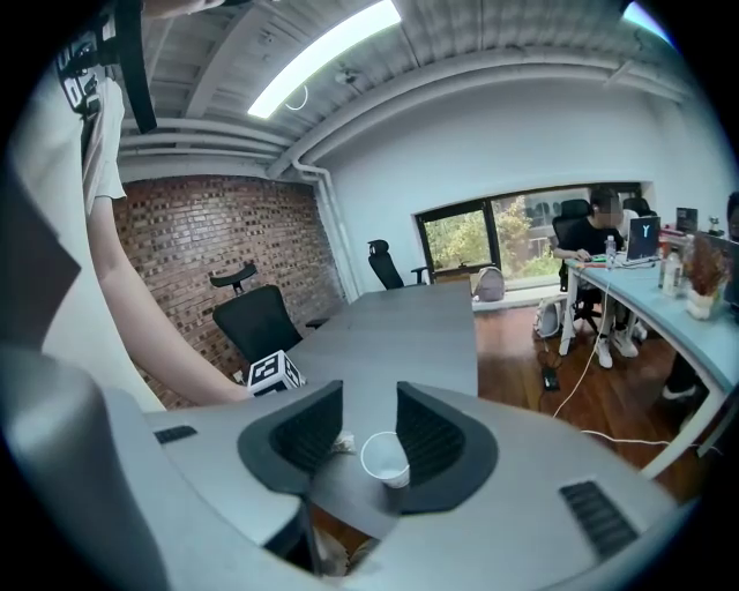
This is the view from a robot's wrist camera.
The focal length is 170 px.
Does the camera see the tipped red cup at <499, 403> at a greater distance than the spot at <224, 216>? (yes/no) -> I don't see the tipped red cup anywhere in the frame.
From the camera, how far is the cup at <385, 456>? -> 26 cm or so.
